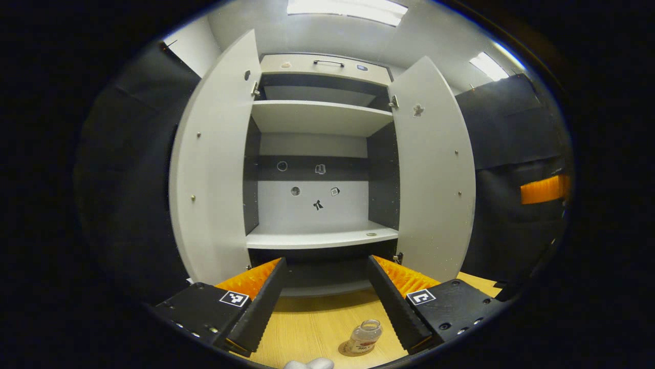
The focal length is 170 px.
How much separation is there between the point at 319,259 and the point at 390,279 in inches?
24.48

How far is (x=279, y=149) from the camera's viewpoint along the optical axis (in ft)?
2.105

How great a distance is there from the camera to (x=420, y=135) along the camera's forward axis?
1.217 ft

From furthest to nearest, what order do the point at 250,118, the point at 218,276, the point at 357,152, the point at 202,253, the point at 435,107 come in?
the point at 357,152
the point at 250,118
the point at 435,107
the point at 218,276
the point at 202,253

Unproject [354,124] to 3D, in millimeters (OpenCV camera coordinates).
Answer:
(104, -269, 574)

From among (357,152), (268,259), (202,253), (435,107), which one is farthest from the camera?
(357,152)

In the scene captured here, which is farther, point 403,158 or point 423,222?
point 403,158

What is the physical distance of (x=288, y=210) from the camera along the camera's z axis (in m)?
0.646

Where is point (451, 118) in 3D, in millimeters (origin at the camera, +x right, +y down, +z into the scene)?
(279, -174, 258)

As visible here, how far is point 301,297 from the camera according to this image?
1.226ft

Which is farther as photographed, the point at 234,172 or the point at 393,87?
the point at 393,87

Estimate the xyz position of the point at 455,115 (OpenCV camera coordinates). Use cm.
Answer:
(28.2, -17.9, 24.3)

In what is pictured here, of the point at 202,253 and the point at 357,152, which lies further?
the point at 357,152

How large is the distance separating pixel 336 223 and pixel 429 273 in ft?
1.460

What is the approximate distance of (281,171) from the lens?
643mm

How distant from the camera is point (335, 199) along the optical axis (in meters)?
0.692

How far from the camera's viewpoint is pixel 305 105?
1.417 feet

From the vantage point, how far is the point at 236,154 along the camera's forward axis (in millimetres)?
324

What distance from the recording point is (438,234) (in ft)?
1.001

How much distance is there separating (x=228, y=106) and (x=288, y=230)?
467 mm

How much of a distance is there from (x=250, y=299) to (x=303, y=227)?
54.2cm

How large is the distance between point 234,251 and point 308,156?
0.502 m

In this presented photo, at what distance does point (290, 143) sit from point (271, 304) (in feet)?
2.146
